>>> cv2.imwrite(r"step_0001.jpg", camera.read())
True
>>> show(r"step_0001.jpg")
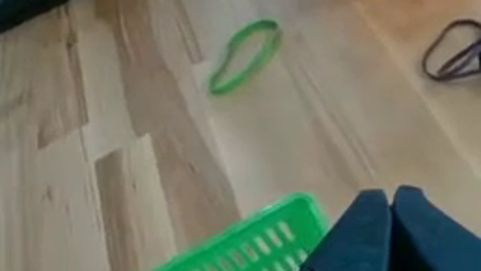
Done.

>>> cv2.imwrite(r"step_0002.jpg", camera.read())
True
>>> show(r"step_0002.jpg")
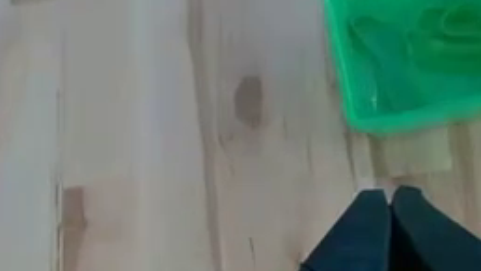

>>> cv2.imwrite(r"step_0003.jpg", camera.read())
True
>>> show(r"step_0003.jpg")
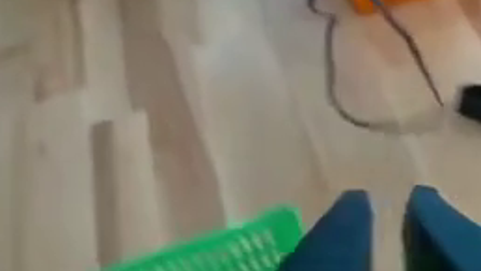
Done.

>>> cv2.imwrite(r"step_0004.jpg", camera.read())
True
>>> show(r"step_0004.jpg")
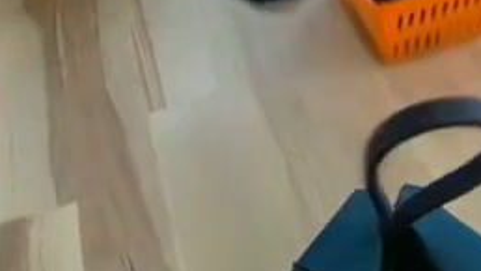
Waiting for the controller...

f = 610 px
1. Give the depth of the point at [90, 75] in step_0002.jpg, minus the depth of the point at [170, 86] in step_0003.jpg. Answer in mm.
-109 millimetres
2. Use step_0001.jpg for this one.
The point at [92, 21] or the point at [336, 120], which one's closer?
the point at [336, 120]
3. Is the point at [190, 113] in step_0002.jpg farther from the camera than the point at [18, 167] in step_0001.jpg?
no
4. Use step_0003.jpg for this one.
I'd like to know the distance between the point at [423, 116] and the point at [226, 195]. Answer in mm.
151 millimetres
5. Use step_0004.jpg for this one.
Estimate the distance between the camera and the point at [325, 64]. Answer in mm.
368 millimetres
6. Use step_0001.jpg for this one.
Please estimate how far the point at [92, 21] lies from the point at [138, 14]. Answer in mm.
47 millimetres
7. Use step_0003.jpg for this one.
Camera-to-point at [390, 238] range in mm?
381 millimetres
